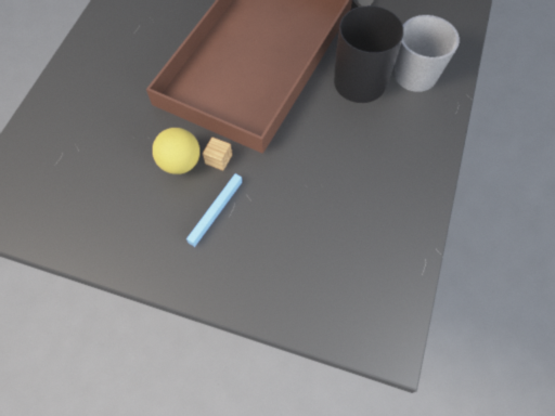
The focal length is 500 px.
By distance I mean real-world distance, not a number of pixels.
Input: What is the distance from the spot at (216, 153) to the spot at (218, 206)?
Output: approximately 8.0 cm
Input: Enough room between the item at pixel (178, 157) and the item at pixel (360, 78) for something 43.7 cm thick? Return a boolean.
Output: false
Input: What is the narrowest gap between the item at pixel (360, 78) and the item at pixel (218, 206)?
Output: approximately 22.1 cm
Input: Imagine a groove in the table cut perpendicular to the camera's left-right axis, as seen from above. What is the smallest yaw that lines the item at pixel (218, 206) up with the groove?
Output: approximately 32 degrees
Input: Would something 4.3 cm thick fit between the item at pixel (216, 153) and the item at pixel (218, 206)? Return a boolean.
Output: false
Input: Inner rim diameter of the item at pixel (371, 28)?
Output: approximately 8.9 cm
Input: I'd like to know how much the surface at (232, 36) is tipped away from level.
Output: approximately 0 degrees
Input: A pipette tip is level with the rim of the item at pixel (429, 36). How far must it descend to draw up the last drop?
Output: approximately 8.1 cm
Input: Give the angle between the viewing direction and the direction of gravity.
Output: approximately 26 degrees
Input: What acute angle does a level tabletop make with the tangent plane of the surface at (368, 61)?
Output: approximately 90 degrees
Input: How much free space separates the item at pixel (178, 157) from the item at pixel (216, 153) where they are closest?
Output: approximately 0.5 cm
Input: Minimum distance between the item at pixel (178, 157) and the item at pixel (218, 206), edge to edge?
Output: approximately 5.6 cm
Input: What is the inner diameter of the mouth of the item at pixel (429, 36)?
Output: approximately 8.1 cm
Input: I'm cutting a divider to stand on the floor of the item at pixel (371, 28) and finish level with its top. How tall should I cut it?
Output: approximately 11.3 cm
